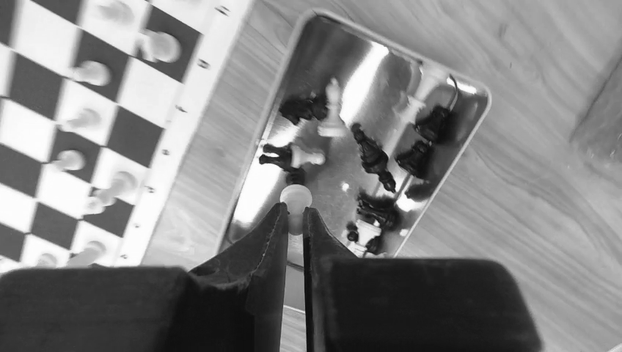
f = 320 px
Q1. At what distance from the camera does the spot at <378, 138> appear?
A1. around 231 mm

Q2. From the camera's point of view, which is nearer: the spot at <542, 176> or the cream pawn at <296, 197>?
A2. the cream pawn at <296, 197>

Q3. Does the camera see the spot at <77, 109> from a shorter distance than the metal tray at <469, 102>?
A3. no

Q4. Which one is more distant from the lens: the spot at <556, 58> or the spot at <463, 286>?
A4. the spot at <556, 58>

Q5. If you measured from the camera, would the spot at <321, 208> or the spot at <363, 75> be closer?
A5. the spot at <363, 75>

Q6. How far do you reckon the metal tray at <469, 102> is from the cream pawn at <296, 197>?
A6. around 126 mm

